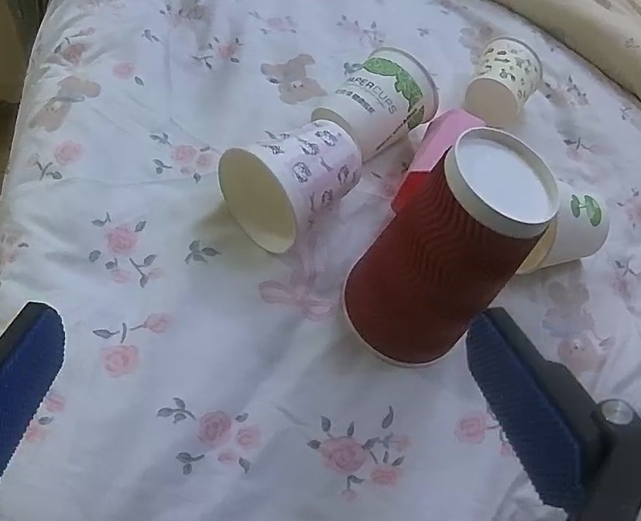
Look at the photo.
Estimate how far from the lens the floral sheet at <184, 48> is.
~15.4 in
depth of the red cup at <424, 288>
~9.1 in
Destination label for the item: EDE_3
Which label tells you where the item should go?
EDE_3
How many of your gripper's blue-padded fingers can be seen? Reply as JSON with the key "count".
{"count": 2}
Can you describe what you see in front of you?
I see a group of paper cups, most with printed patterns and one dark red and ridged, gathered on a white fabric with pink roses and teddy bears. A pink and red angular object sits among them. Parts of my gripper show at the left and right edges.
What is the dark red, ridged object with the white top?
A paper cup
